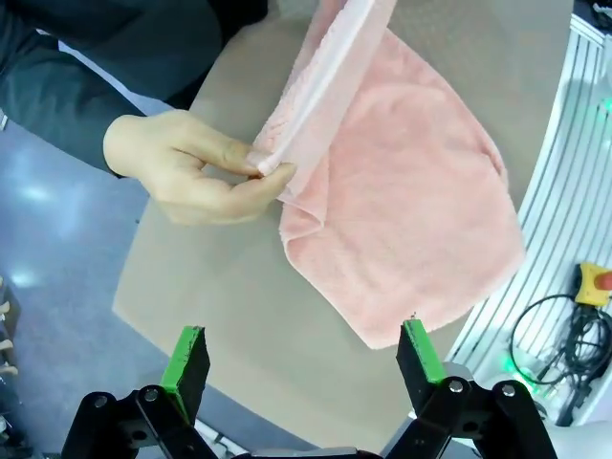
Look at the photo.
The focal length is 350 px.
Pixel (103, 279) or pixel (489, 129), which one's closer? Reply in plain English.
Of pixel (103, 279) and pixel (489, 129), the one nearer the lens is pixel (489, 129).
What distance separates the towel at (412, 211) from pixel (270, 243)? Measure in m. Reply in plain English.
Between the towel at (412, 211) and pixel (270, 243), the distance is 0.233 m.
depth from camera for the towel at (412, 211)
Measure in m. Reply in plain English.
The distance from the camera to the towel at (412, 211) comes out to 0.515 m.
